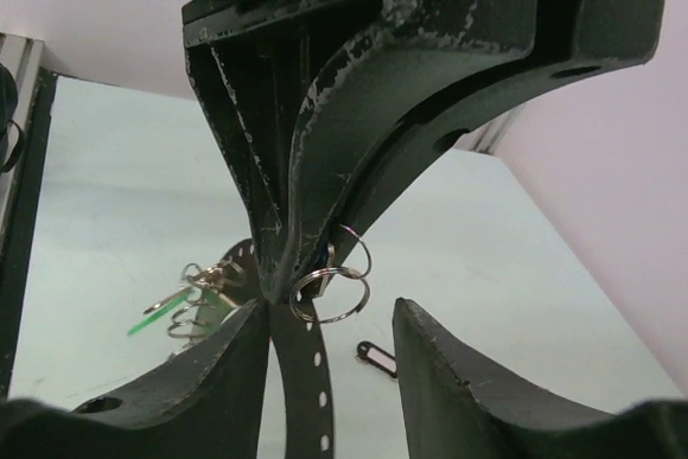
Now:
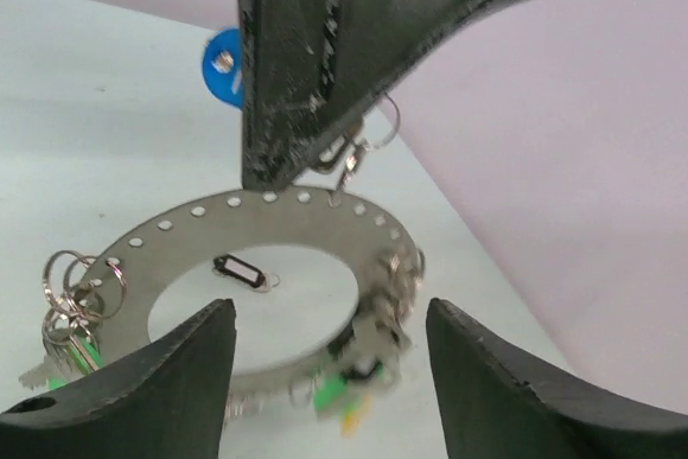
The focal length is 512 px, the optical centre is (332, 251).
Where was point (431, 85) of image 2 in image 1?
[590, 179]
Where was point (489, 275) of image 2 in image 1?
[659, 386]
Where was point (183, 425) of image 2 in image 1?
on the gripper
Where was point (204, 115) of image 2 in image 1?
hidden
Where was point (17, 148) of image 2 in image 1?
[204, 241]
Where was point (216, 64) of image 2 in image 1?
moved
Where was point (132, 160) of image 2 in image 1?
hidden
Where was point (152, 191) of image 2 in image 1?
hidden
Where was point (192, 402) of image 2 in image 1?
on the gripper
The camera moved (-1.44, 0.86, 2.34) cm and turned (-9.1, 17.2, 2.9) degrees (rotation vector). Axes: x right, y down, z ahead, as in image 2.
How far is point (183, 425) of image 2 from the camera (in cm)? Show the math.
Same point in image 1: it moves with the camera, so can't triangulate
Estimated depth ≈ 9.5 cm
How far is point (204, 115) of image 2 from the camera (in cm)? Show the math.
Same point in image 1: hidden, so can't triangulate
Estimated depth ≈ 57.7 cm
